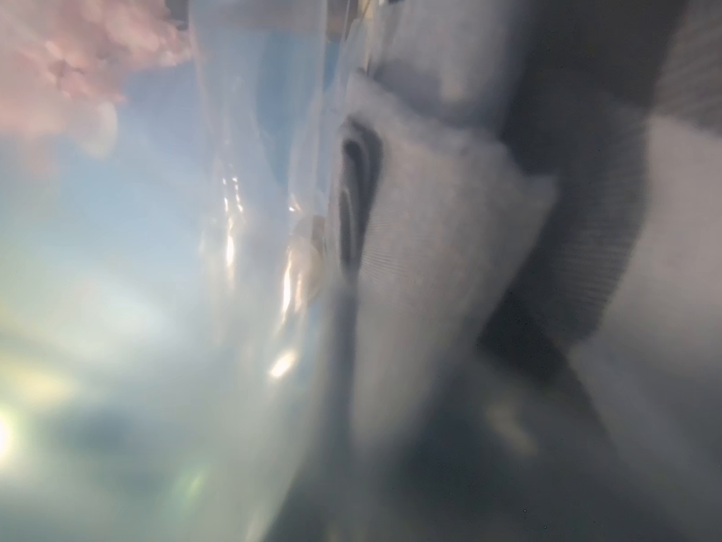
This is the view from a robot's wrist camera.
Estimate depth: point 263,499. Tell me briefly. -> I'd say 242 mm.
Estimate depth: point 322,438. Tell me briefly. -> I'd say 88 mm.
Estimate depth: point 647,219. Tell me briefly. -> I'd say 55 mm.
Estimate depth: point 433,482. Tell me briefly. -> I'd say 89 mm.
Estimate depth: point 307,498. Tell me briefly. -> I'd say 64 mm.
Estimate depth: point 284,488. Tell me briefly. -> I'd say 66 mm.
